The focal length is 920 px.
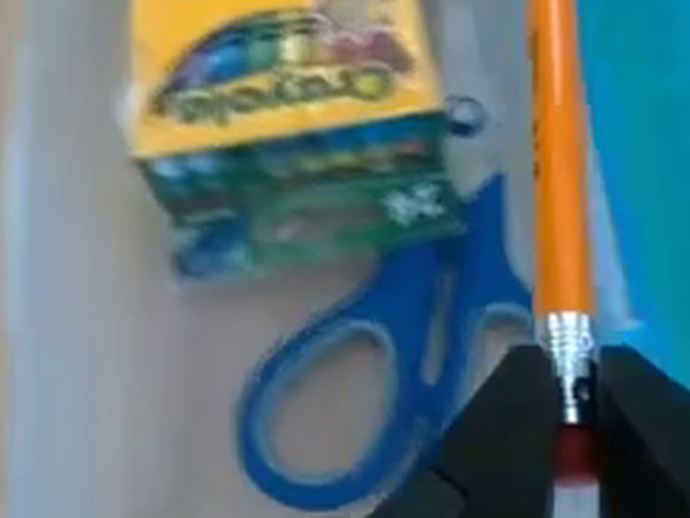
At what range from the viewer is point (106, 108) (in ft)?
0.88

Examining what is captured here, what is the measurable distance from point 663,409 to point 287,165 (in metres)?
0.14

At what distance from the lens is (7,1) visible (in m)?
0.29

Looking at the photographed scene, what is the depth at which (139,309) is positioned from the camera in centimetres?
24.1

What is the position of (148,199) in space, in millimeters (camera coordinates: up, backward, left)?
(16, -253, 51)

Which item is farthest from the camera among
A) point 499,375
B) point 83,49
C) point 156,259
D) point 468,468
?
point 83,49

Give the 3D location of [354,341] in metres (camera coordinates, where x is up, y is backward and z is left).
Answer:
(-0.020, -0.227, -0.003)

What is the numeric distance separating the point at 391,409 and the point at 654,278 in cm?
7.4

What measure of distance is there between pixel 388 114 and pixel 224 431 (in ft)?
0.28

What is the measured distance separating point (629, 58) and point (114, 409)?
0.17 m

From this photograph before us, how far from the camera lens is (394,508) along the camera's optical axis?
0.07 meters

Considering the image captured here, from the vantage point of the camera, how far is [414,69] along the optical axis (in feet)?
0.71

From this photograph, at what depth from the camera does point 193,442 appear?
0.736 feet

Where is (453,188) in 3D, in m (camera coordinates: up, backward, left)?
(0.018, -0.230, -0.028)

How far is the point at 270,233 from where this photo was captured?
228mm

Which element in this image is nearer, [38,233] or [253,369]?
[253,369]

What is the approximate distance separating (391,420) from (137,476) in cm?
6.2

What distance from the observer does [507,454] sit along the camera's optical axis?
0.254 feet

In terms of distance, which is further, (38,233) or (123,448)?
(38,233)

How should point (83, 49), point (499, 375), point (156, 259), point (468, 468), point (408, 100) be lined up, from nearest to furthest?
point (468, 468), point (499, 375), point (408, 100), point (156, 259), point (83, 49)

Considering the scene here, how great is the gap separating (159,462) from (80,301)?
4.9 cm

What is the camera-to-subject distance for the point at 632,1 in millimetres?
256

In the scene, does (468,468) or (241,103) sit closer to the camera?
(468,468)
